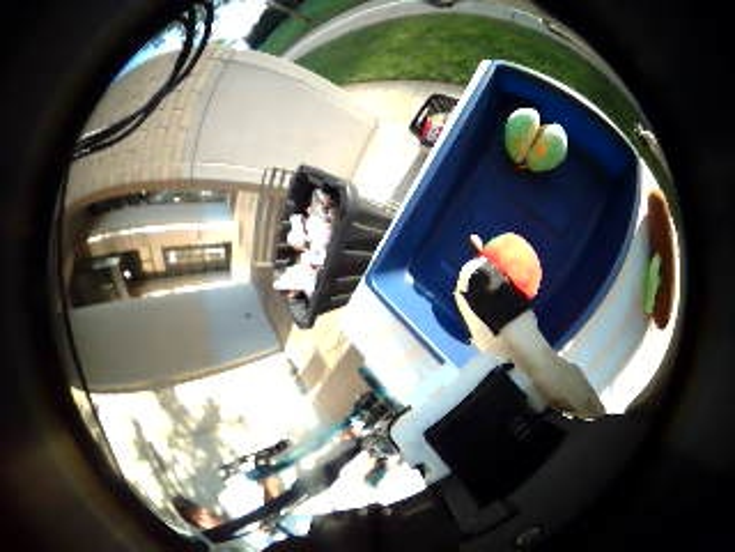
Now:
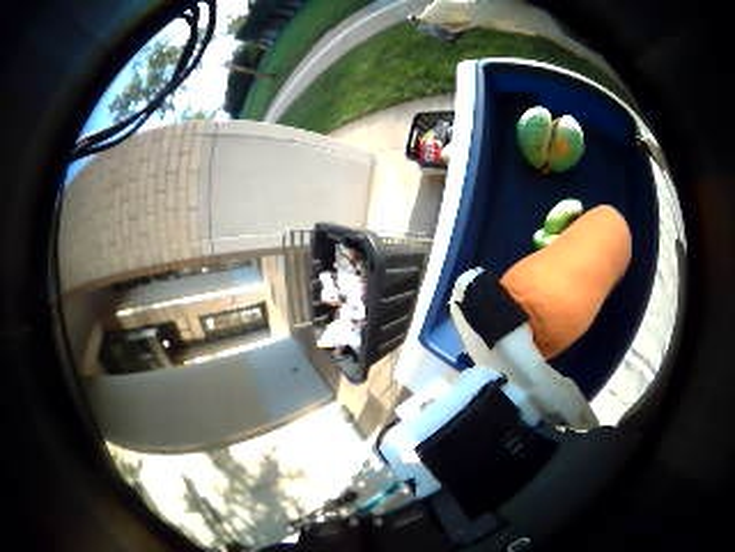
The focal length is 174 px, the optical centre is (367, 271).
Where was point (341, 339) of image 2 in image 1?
[297, 283]
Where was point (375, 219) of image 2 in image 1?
[361, 179]
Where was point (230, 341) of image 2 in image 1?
[190, 278]
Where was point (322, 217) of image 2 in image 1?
[309, 162]
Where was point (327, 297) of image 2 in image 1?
[293, 241]
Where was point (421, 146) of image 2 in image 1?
[427, 123]
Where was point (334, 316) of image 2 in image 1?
[295, 260]
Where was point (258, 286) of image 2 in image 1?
[227, 224]
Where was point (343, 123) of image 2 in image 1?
[360, 80]
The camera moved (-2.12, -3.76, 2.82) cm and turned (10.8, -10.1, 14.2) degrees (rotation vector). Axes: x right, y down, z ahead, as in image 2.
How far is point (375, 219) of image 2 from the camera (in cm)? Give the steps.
Same point in image 1: (361, 179)
Lens distortion: small
With the camera's turn undone = (361, 179) rotated by (-10.8, 10.1, -14.2) degrees = (374, 218)
Shift in x = 374 - 375 = -1 px, too small to triangulate
Estimated depth: about 144.5 cm
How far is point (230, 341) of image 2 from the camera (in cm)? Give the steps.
Same point in image 1: (190, 278)
Lens distortion: too large to triangulate
Estimated depth: about 344.1 cm
